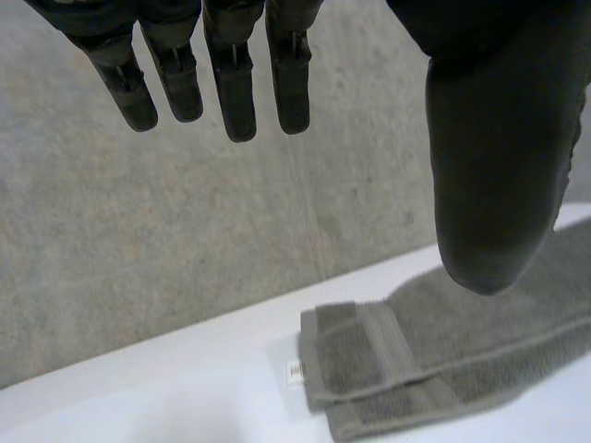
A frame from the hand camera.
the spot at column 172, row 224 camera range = 0.594 m
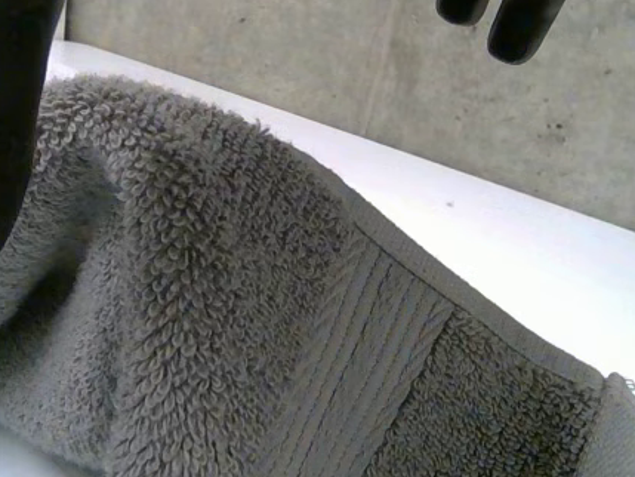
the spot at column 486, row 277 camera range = 0.442 m
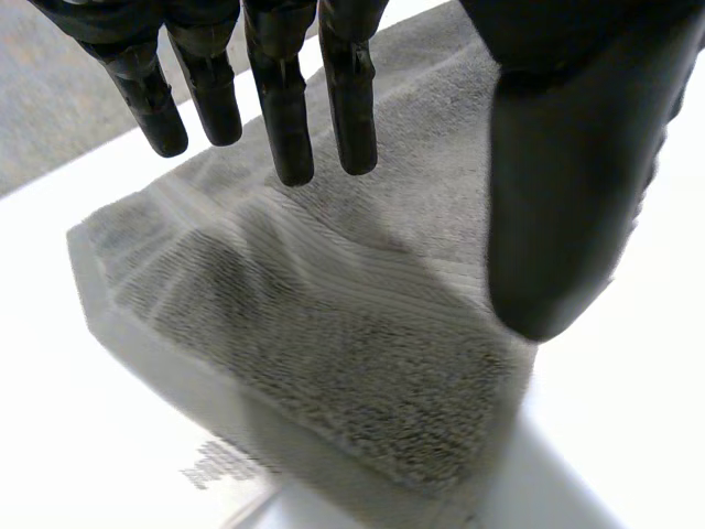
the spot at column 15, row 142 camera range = 0.634 m
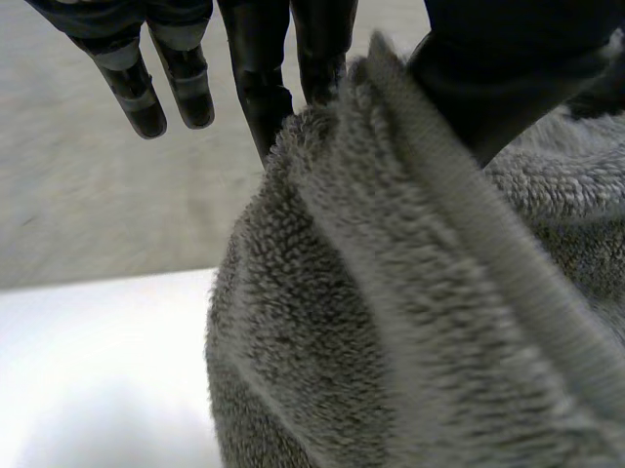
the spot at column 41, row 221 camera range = 0.546 m
